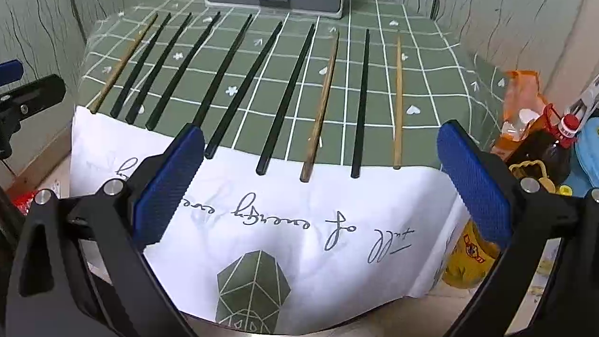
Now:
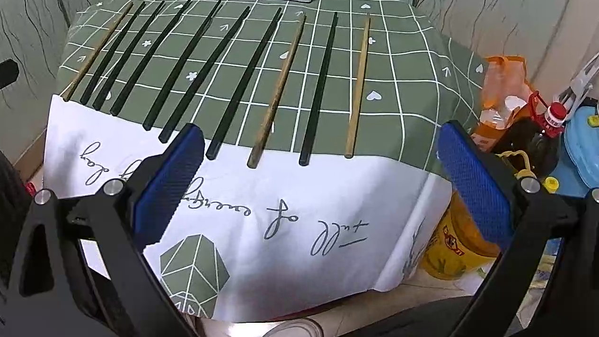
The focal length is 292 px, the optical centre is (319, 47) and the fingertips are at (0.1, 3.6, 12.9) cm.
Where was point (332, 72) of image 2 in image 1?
[372, 87]
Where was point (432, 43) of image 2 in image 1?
[461, 59]
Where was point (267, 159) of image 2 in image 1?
[318, 172]
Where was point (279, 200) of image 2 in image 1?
[336, 212]
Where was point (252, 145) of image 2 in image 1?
[303, 160]
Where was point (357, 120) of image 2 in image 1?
[400, 133]
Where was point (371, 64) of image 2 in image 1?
[407, 80]
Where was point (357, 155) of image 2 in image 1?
[405, 166]
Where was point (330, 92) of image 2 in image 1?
[372, 107]
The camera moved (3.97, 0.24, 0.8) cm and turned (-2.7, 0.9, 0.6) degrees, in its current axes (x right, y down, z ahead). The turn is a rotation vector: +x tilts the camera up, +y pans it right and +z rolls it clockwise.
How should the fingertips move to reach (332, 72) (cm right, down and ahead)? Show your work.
Match in image 1: (372, 87)
Lens distortion: small
Corrected for the turn = (372, 87) rotated by (2.7, -0.9, -0.6) degrees = (367, 72)
Shift in x = 367 − 332 = 35 px
Pixels from centre = 367 − 319 = 48 px
Depth = (focal length × move right − pixels from centre × move ahead) ÷ shift = (292 × 3.97 − 48 × 0.8) ÷ 35 = (1159.24 − 38.4) ÷ 35 = 1120.84 ÷ 35 = 32.0 cm
Right of the camera = (x − centre x) × depth ÷ focal length = (332 − 319) × 32.0 ÷ 292 = 1.4 cm
Down from the camera = (y − centre y) × depth ÷ focal length = (72 − 47) × 32.0 ÷ 292 = 2.7 cm
Offset = (right, down, depth) − fingertips = (1.4, 2.7, 32.0) − (0.1, 3.6, 12.9) = (1.3, -0.9, 19.1) cm
Is that point where the fingertips would close? no
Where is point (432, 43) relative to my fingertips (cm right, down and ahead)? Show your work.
Match in image 1: (461, 59)
Lens distortion: too large to triangulate
Depth ≈ 35.3 cm
Right of the camera ≈ 14.5 cm
Down from the camera ≈ -0.4 cm
Offset = (right, down, depth) − fingertips = (14.5, -0.4, 35.3) − (0.1, 3.6, 12.9) = (14.4, -4.0, 22.4) cm
Is that point where the fingertips would close? no
